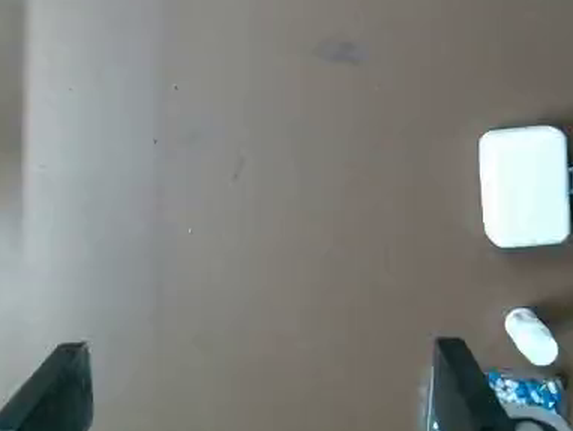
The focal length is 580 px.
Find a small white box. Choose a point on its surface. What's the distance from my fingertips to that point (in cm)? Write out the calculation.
Where the fingertips would meet: at (267, 344), depth ≈ 15.6 cm
Small white box: at (528, 182), depth ≈ 51.9 cm
Forward = object depth - fingertip depth = 51.9 - 15.6 = 36.3 cm
Right of the fingertips ≈ 21.4 cm
Down from the fingertips ≈ -1.7 cm
Total distance = √(forward² + right² + down²) = √(36.3² + 21.4² + (-1.7)²) = 42.2 cm
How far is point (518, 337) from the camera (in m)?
0.541
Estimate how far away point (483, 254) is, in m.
0.566
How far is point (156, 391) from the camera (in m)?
0.594
